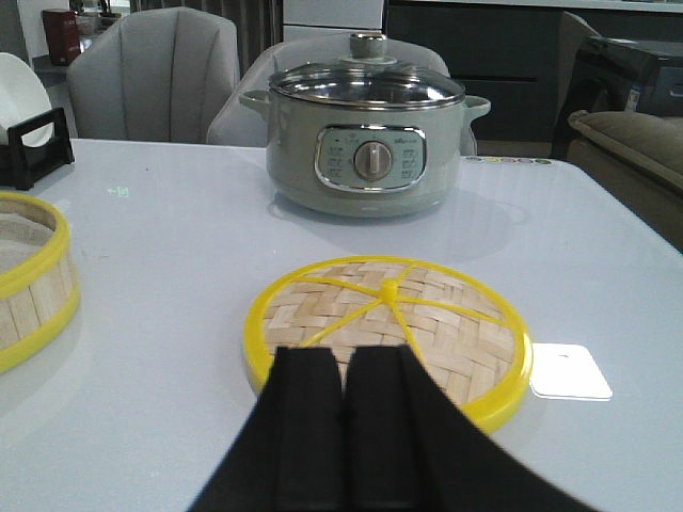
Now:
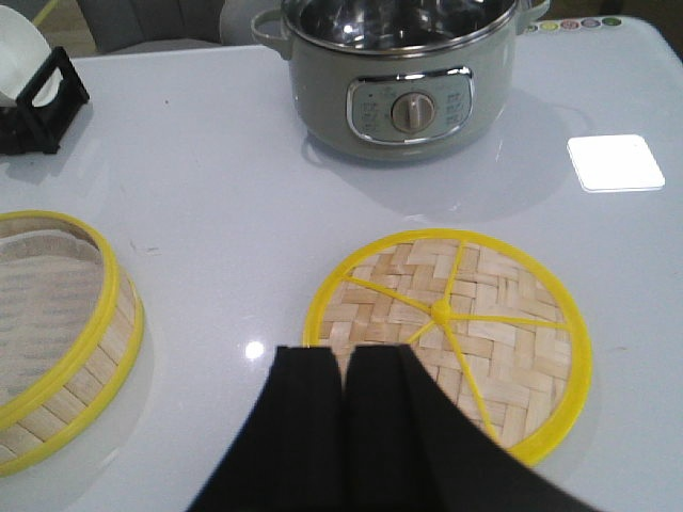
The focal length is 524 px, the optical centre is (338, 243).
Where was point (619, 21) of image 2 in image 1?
[549, 162]
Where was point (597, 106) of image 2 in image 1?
[533, 204]
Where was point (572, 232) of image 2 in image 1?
[514, 276]
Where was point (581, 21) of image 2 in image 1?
[517, 159]
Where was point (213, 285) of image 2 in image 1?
[160, 286]
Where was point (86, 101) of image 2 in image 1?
[70, 162]
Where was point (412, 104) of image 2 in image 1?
[373, 151]
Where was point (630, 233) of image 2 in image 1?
[567, 281]
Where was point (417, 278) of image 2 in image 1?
[367, 278]
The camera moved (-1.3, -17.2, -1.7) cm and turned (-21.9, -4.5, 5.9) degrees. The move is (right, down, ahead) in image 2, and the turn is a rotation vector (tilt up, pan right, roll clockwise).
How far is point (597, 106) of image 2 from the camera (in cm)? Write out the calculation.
Same point in image 1: (533, 204)
Lens distortion: small
With the camera's turn undone = (533, 204) rotated by (21.9, 4.5, -5.9) degrees = (592, -47)
Disparity in y = -47 - 106 = -153 px
Pixels from centre = -47 - 243 = -290 px
Depth = (focal length * move down - pixels from centre * move ahead) / disparity = (524 * (-17.2) - (-290) * (-1.7)) / (-153) = (-9012.8 - 493) / (-153) = -9505.8 / (-153) = 62.1 cm
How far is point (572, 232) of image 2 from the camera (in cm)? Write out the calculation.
Same point in image 1: (514, 276)
Lens distortion: small
With the camera's turn undone = (514, 276) rotated by (21.9, 4.5, -5.9) degrees = (565, 45)
Disparity in y = 45 - 232 = -187 px
Pixels from centre = 45 - 243 = -198 px
Depth = (focal length * move down - pixels from centre * move ahead) / disparity = (524 * (-17.2) - (-198) * (-1.7)) / (-187) = (-9012.8 - 336.6) / (-187) = -9349.4 / (-187) = 50.0 cm
